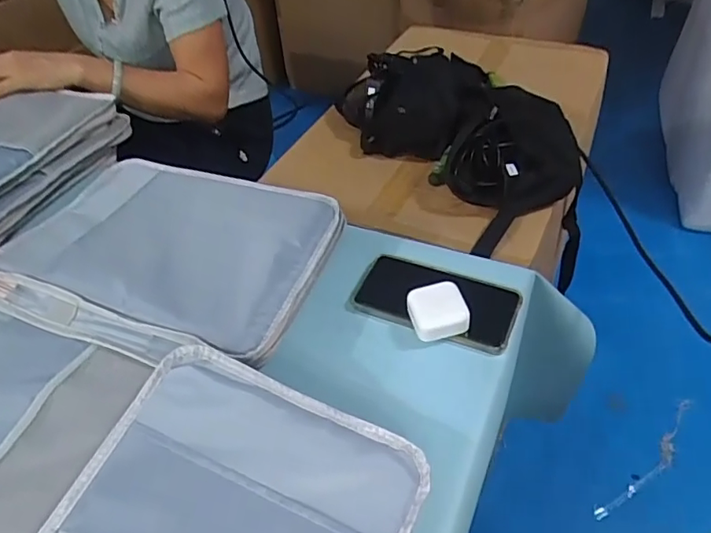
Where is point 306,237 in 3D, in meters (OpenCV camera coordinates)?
(-0.051, -0.030, 0.571)

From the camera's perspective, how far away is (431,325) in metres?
0.519

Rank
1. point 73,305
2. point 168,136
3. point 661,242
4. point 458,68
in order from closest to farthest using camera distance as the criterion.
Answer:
1. point 73,305
2. point 458,68
3. point 168,136
4. point 661,242

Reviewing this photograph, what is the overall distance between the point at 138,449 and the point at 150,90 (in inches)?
25.90

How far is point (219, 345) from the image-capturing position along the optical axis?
0.493 metres

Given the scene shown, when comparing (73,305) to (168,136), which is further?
(168,136)

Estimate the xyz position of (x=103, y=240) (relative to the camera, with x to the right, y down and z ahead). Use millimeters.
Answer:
(-260, -27, 573)

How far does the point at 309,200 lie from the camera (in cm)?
61.6

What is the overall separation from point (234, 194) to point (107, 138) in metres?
0.266

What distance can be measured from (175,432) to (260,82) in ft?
2.700

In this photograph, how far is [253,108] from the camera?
1.136 metres

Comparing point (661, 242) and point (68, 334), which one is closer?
point (68, 334)

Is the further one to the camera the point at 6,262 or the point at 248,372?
the point at 6,262

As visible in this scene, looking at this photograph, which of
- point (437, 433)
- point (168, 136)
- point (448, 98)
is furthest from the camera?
point (168, 136)

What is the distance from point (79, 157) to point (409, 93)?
1.568ft

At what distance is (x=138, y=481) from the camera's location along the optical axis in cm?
39.1

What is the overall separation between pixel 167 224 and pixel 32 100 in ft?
1.337

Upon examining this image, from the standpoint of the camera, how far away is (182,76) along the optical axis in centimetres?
89.1

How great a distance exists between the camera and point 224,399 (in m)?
0.434

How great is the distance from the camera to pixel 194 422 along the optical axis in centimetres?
42.1

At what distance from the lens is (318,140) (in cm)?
85.1

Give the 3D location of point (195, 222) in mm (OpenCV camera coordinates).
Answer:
(-172, -48, 596)

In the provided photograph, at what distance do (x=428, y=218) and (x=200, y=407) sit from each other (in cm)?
40.3
